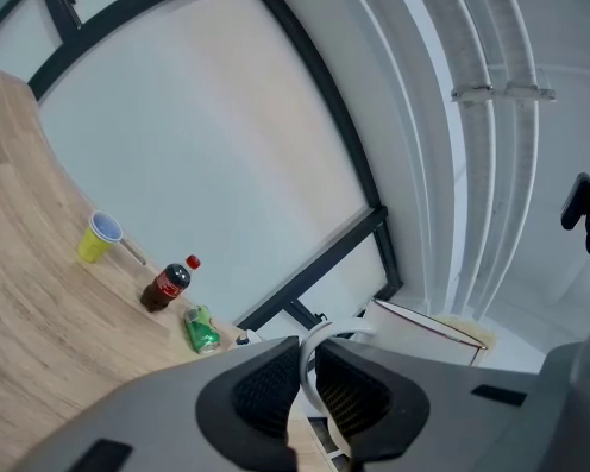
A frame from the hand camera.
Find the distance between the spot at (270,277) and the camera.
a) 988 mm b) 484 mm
a
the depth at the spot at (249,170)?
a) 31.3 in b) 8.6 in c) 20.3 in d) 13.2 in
a
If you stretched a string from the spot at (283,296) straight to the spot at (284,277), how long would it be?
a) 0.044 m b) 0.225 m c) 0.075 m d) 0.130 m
d
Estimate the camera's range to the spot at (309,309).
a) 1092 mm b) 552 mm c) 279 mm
a
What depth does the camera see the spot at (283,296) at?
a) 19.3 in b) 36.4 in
b
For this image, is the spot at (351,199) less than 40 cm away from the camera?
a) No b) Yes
a
